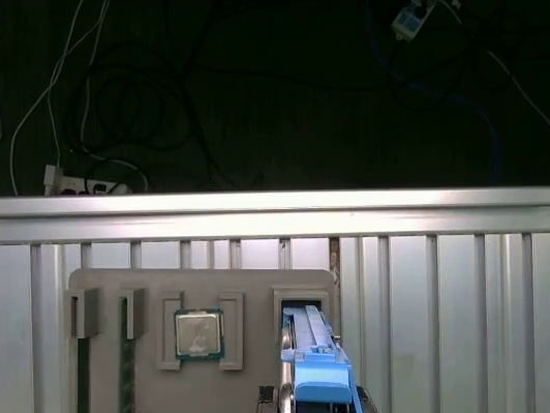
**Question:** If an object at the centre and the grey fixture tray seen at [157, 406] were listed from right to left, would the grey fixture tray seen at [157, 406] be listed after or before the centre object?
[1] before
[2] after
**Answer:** 2

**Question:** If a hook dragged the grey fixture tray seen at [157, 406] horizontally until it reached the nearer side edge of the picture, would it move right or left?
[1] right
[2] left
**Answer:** 2

